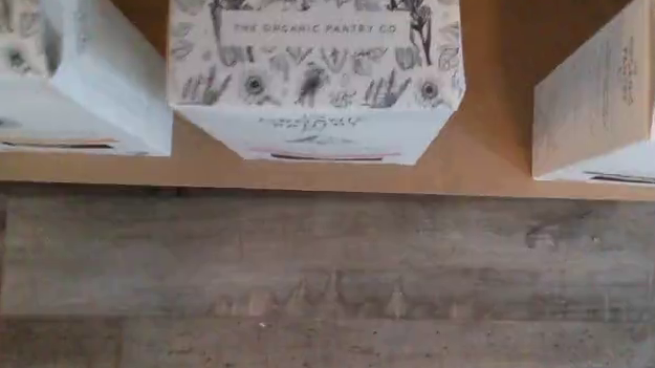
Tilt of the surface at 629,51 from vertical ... 1 degree
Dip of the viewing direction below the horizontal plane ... 84 degrees
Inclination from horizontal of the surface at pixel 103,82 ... 86 degrees
